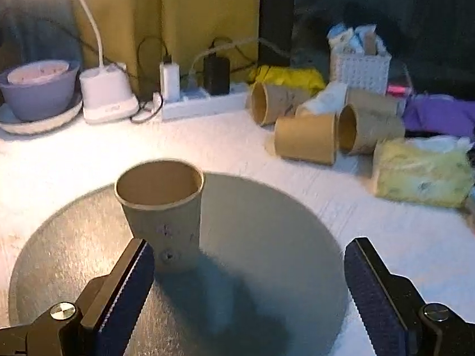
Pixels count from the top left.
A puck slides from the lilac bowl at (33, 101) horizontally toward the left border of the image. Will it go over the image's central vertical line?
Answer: no
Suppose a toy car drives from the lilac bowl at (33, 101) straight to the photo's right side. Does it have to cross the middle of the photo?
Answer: yes
